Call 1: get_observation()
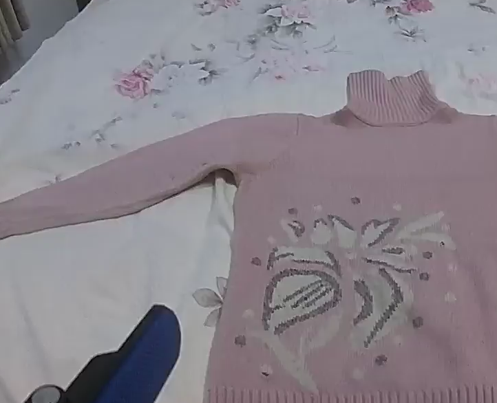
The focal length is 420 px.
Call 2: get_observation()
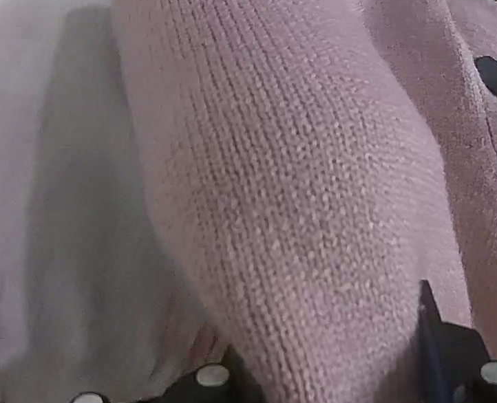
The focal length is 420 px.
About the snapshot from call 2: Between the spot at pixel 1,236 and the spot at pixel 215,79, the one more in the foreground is the spot at pixel 215,79.
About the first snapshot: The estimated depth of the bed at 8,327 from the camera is 454 mm.
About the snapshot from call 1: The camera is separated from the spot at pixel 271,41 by 889 mm.
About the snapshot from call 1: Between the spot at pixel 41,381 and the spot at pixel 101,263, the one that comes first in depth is the spot at pixel 41,381.
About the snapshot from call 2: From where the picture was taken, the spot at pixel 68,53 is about 176 mm away.
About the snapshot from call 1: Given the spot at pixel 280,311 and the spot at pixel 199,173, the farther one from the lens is the spot at pixel 199,173.
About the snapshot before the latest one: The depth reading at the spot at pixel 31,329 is 451 mm.
